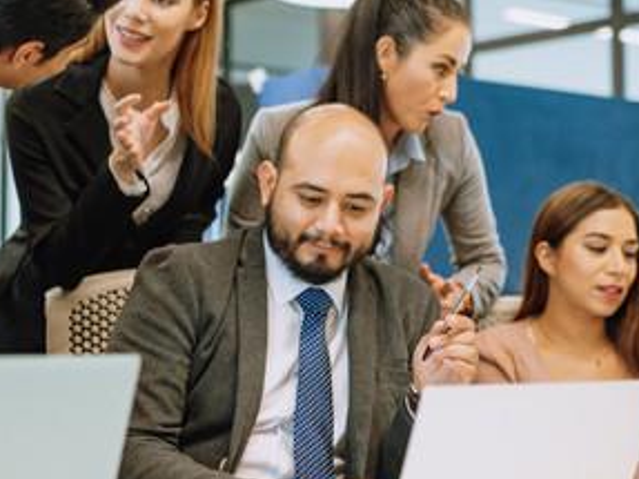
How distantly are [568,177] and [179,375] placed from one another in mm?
3488

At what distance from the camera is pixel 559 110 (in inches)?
207

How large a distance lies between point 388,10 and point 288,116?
0.99ft

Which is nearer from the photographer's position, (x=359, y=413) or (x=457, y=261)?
(x=359, y=413)

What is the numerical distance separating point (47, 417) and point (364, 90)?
1765 millimetres

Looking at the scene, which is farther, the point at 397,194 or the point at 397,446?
the point at 397,194

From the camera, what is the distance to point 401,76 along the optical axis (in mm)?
2700

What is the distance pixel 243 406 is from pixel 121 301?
13.8 inches

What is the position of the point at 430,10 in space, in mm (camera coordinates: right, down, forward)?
(217, -452, 2705)

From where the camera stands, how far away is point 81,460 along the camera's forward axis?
1079mm

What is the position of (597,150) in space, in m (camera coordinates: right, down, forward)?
(1.06, -0.35, 5.43)

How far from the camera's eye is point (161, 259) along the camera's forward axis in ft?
7.05

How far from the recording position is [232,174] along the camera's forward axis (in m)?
2.80

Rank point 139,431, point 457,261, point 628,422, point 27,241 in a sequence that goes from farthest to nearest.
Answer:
1. point 457,261
2. point 27,241
3. point 139,431
4. point 628,422

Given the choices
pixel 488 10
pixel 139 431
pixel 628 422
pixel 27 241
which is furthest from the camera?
pixel 488 10

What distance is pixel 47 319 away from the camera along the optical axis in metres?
2.24

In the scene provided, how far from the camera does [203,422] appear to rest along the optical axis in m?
2.06

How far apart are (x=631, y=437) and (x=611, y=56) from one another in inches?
262

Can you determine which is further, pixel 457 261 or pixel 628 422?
pixel 457 261

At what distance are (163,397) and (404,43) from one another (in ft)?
3.26

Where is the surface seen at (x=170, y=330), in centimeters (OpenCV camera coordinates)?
(-23, 14, 205)

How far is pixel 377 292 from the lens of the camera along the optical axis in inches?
88.2

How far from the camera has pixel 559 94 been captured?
5.25 m
